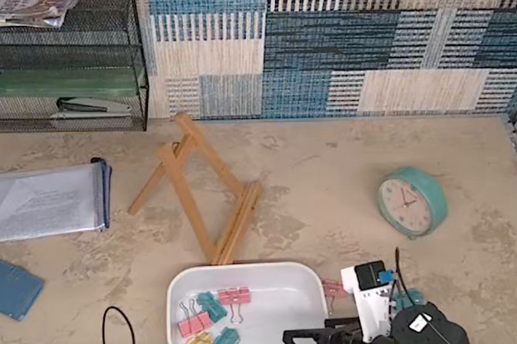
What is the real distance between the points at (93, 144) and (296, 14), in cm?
48.1
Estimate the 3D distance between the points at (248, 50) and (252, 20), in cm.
6.9
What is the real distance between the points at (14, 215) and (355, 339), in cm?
68.3
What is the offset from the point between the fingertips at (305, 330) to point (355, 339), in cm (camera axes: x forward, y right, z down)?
-10.2, 4.3, -1.6
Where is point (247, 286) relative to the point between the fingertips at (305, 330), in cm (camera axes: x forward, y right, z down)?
20.3, -6.8, -2.1
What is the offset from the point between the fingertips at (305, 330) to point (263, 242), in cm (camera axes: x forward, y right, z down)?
27.1, -3.6, -8.7
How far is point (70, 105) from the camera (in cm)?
112.3
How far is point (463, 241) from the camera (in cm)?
104.6
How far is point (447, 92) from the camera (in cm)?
121.7
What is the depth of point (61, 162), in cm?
116.9
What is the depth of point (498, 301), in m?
0.97
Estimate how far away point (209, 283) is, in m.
0.96
